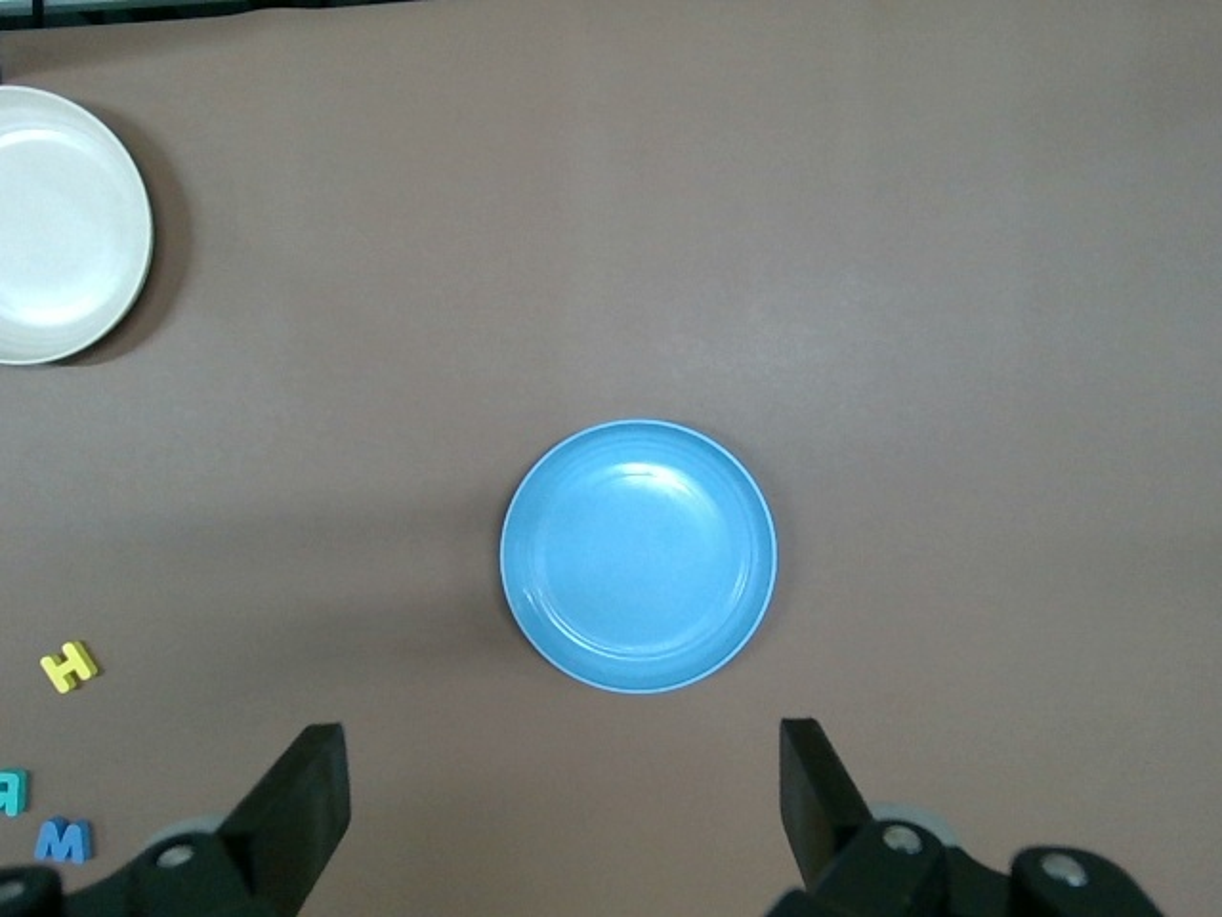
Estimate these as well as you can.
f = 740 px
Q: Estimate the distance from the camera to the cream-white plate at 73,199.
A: 54.8 cm
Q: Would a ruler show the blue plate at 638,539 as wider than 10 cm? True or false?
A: true
